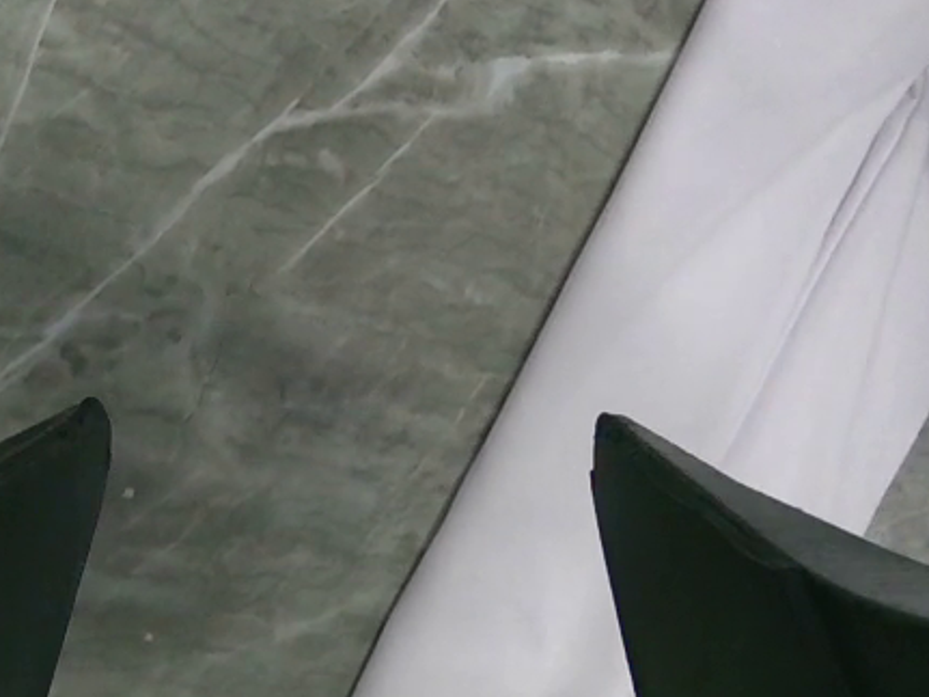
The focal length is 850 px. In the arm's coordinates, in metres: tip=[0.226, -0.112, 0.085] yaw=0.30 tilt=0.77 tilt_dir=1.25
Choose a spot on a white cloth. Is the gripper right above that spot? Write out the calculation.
White cloth: pixel (798, 253)
Spot straight below the gripper: (211, 326)
Offset right in the image ≈ 0.220 m
Offset up in the image ≈ 0.001 m
Image right, in the arm's axes = (cos(yaw), sin(yaw)) = (cos(0.30), sin(0.30)) = (0.955, 0.296)
Image up, in the arm's axes = (-sin(yaw), cos(yaw)) = (-0.296, 0.955)
Move = offset right × image right + offset up × image up = 0.220 × (0.955, 0.296) + 0.001 × (-0.296, 0.955) = (0.210, 0.066) m
Goal = tip + move = (0.226, -0.112) + (0.210, 0.066) = (0.436, -0.046) m
Length of the move = √(0.210² + 0.066²) = 0.220 m
Lined up (within 0.02 m)? 0.220 ≥ 0.02, so no
